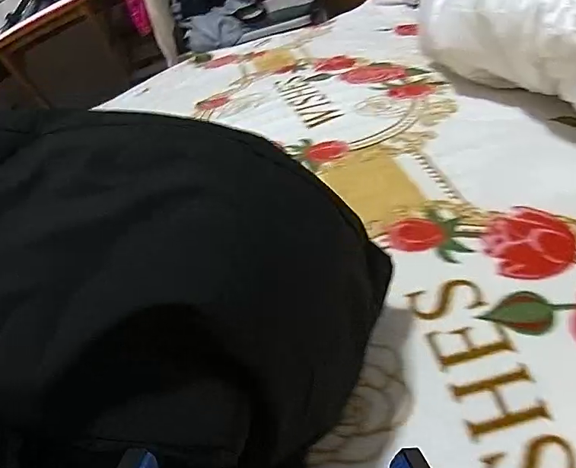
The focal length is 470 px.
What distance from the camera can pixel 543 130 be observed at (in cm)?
49.6

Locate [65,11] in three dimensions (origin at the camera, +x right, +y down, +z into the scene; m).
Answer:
(-0.595, -0.662, 1.107)

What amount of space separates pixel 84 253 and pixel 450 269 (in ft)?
0.91

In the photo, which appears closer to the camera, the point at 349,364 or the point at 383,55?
the point at 349,364

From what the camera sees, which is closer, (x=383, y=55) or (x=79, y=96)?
(x=383, y=55)

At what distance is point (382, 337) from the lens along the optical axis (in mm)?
313

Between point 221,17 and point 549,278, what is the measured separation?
1.49m

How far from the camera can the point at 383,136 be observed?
552mm

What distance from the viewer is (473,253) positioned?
1.189 ft

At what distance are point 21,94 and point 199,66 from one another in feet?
3.61

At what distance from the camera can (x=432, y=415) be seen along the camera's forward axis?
25.3cm

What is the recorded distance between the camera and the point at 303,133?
606 millimetres

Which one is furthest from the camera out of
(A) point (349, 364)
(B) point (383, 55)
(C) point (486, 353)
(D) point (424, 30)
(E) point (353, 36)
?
(E) point (353, 36)

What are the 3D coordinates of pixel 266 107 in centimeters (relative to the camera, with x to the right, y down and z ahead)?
(-3.2, -20.1, 72.3)

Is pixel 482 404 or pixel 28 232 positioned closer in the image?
pixel 28 232

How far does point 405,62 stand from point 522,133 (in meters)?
0.35

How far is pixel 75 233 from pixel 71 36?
69.21 inches

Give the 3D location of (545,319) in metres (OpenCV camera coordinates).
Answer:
(0.180, 0.051, 0.289)

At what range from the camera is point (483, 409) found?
247 millimetres

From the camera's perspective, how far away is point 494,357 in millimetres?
277

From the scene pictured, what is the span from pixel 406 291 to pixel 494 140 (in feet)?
0.86

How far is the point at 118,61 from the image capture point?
1.54 m

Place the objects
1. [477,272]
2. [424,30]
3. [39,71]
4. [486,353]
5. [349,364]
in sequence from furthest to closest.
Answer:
[39,71] > [424,30] > [477,272] > [486,353] > [349,364]
